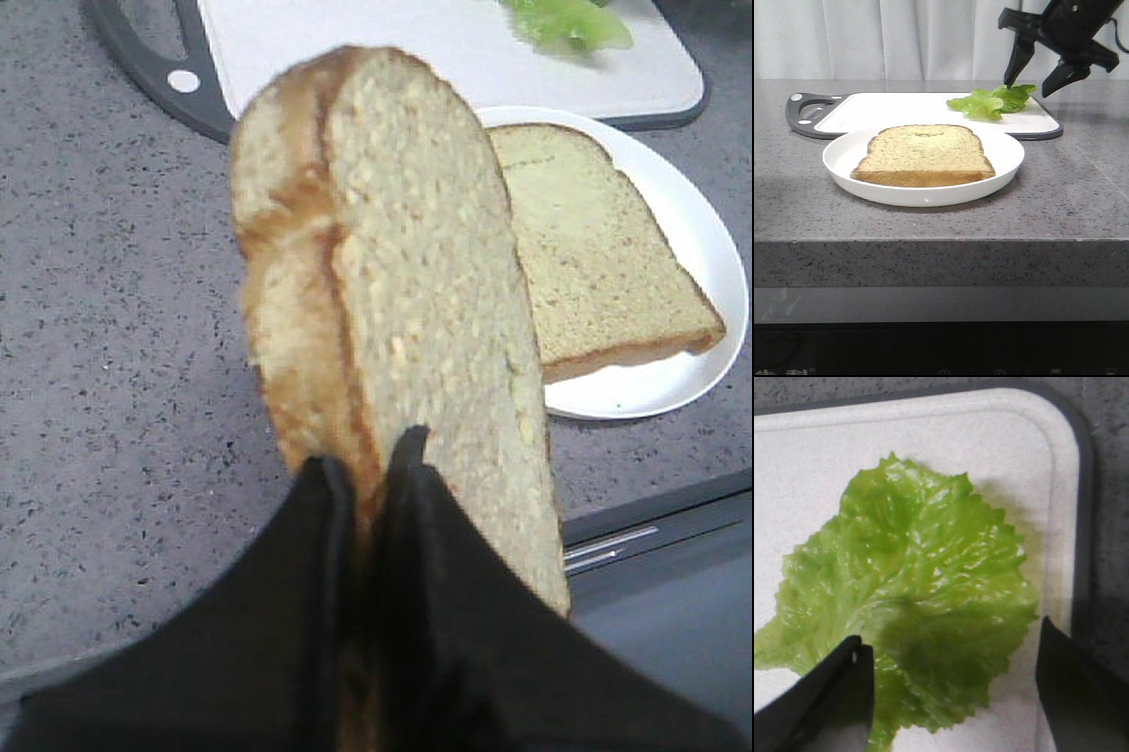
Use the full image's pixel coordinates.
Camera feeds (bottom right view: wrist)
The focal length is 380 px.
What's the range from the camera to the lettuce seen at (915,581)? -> about 14.1 centimetres
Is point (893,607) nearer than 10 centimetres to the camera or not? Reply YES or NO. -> NO
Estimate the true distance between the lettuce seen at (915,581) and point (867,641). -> about 2.8 centimetres
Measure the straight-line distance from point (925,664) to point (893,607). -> about 2.4 centimetres
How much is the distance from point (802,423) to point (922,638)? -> about 14.1 centimetres
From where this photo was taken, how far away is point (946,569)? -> about 13.8 centimetres
